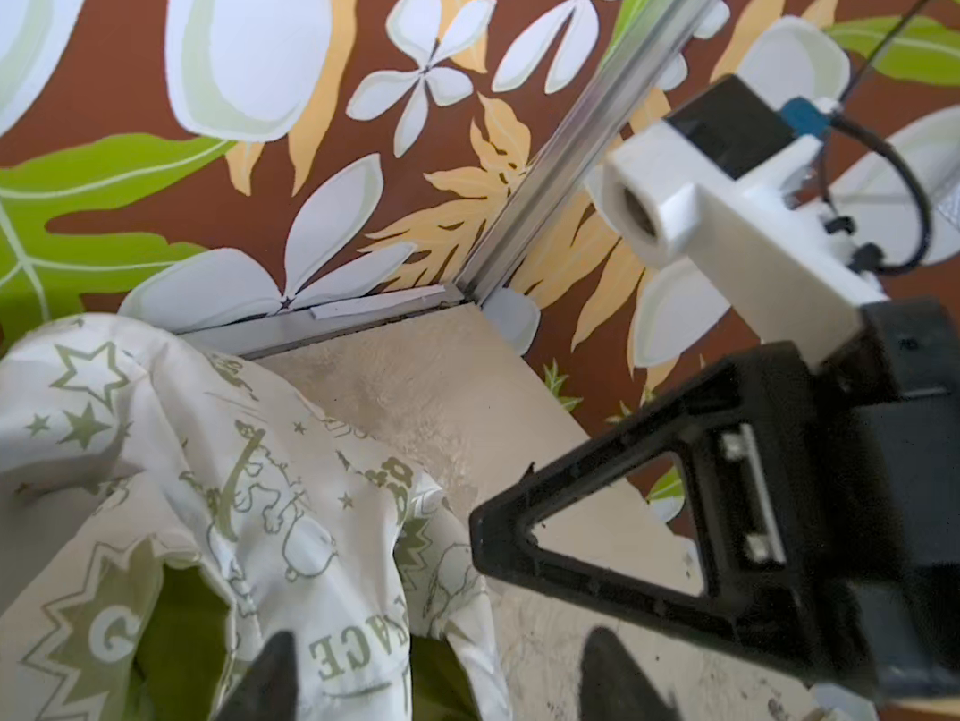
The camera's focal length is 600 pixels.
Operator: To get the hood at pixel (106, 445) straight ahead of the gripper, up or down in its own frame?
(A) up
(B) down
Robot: B
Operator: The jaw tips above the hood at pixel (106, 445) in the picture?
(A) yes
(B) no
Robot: B
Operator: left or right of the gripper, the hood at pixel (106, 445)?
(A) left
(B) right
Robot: A
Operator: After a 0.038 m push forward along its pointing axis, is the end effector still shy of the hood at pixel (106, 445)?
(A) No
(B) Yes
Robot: B
